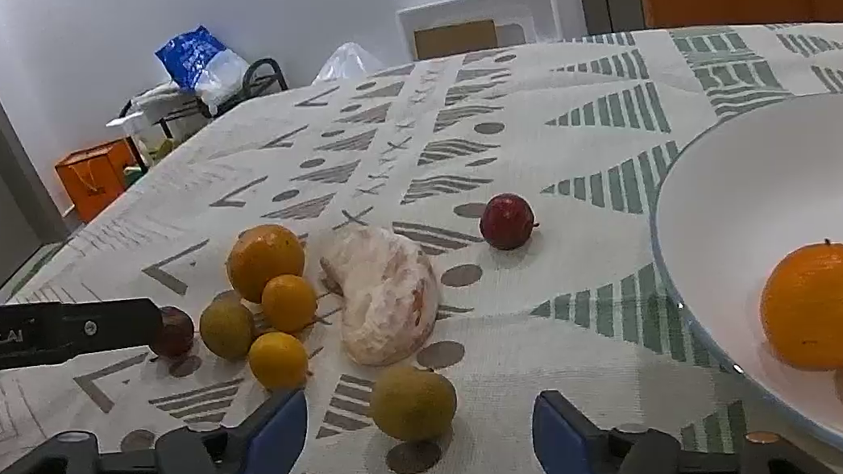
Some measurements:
Would the greenish round fruit make it through a 4 cm-wide passage?
(a) No
(b) Yes
=> b
Measure the greenish round fruit at pixel (413,403) to the white bowl at pixel (708,176), straight line.
(a) 31 cm
(b) 15 cm
=> b
Looking at this photo, what's the depth of the greenish round fruit?
(a) 11 cm
(b) 19 cm
=> b
